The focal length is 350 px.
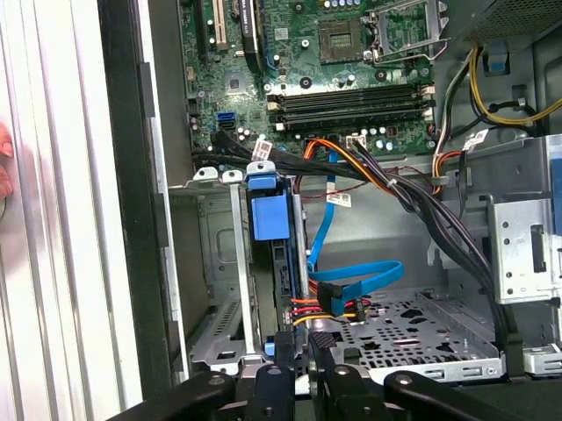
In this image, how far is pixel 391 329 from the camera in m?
0.290

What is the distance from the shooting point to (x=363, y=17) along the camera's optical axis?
343 mm

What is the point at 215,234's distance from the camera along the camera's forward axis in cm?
36.9

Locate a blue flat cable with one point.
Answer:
(367, 285)

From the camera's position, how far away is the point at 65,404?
0.388m

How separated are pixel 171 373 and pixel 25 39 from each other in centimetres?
39.4

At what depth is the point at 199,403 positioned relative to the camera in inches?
3.82

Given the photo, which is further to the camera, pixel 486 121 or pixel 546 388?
pixel 486 121

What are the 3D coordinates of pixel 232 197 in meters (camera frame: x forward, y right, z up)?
(0.217, -0.029, 0.010)

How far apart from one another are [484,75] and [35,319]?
548 mm

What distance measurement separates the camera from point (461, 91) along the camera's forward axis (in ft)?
1.143

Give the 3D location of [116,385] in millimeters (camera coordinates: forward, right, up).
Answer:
(386, -182, -192)

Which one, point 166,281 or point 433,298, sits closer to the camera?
point 166,281

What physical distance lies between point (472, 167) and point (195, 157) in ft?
0.799

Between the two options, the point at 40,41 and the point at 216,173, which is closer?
the point at 216,173

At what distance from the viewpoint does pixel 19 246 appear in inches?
15.09

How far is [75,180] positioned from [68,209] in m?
0.033

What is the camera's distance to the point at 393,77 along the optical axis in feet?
1.135
